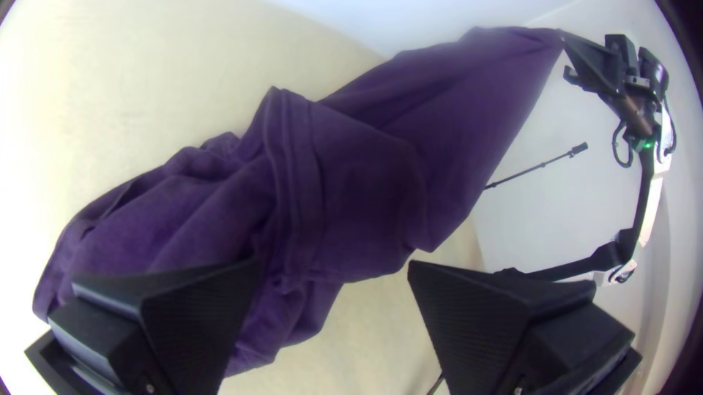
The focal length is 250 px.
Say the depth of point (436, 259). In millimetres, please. The camera is 452 mm from point (436, 259).
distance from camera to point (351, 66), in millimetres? Roughly 480 mm from the viewpoint.
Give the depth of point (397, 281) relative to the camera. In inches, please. 14 in, roughly.
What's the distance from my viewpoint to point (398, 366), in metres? Somewhere near 0.29 m.
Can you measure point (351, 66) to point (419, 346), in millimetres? It comes to 546 mm.
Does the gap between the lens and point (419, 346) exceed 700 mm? No.
